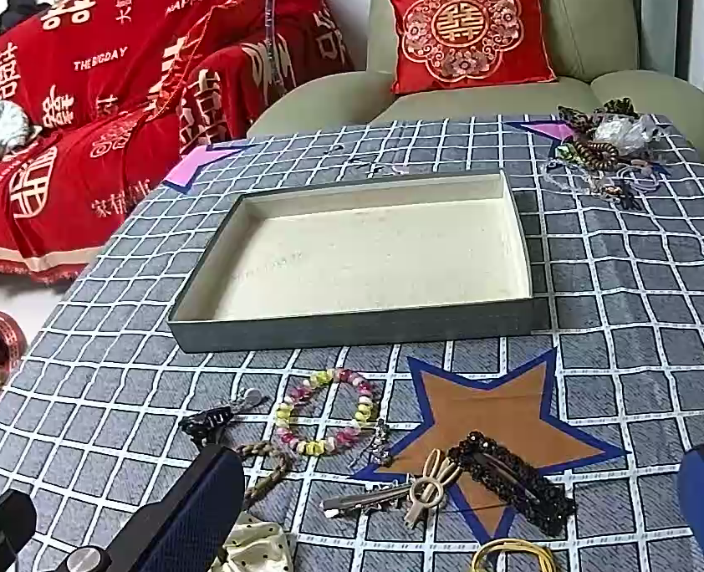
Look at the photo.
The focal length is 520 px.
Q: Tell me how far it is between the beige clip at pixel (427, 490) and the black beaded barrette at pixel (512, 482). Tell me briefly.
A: ~5.0cm
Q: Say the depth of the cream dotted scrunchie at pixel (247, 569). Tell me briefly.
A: About 25.5cm from the camera.
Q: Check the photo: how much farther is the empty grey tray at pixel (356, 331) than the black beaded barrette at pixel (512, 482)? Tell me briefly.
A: Around 11.0cm deeper.
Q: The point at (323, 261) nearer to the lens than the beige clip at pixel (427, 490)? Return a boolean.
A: False
